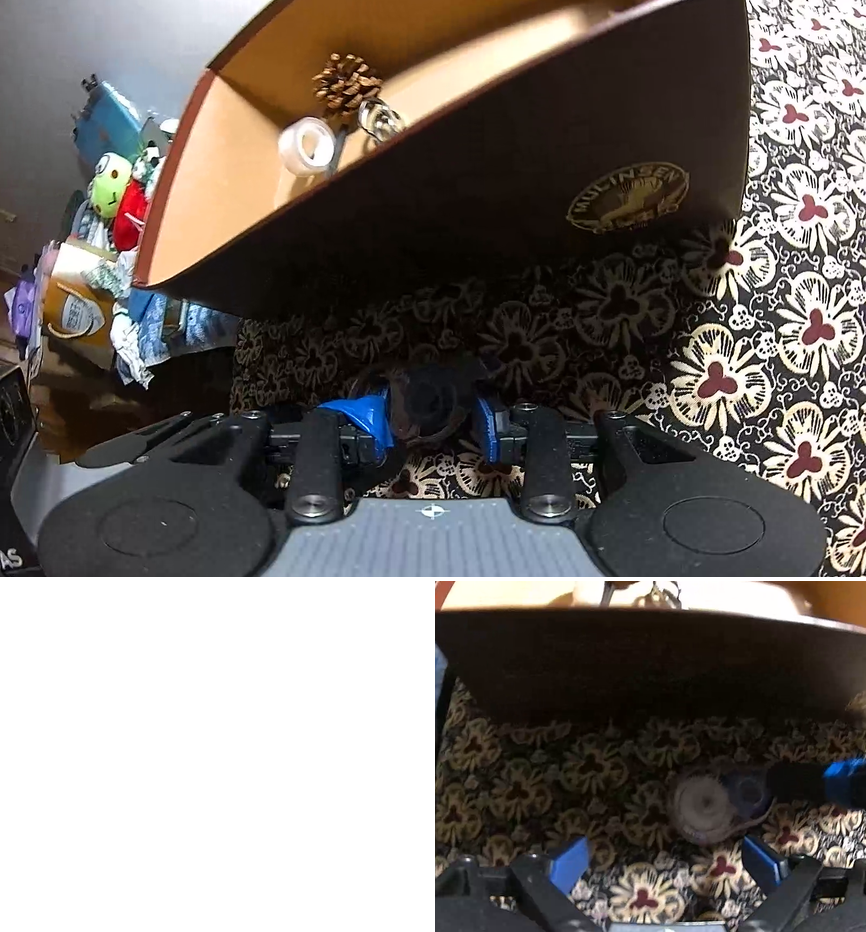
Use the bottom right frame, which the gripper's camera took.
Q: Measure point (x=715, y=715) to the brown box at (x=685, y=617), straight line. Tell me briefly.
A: Straight-line distance, point (x=715, y=715) to the brown box at (x=685, y=617): 10.9 centimeters.
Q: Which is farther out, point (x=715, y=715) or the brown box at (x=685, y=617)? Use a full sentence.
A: In terms of distance to the camera, between point (x=715, y=715) and the brown box at (x=685, y=617) the larger belongs to point (x=715, y=715).
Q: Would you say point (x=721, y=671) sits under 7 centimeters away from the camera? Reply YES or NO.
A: NO
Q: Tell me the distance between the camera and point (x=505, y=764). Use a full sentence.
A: From where the picture was taken, point (x=505, y=764) is about 18.3 centimeters away.
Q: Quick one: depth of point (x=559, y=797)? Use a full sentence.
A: Point (x=559, y=797) lies at roughly 17.8 centimeters from the camera.
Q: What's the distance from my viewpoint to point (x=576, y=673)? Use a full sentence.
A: Point (x=576, y=673) lies at roughly 13.9 centimeters from the camera.
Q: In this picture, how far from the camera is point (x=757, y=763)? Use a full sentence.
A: In camera coordinates, point (x=757, y=763) has a depth of 19.5 centimeters.
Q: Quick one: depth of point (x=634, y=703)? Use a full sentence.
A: Looking through the camera, point (x=634, y=703) is about 17.6 centimeters away.
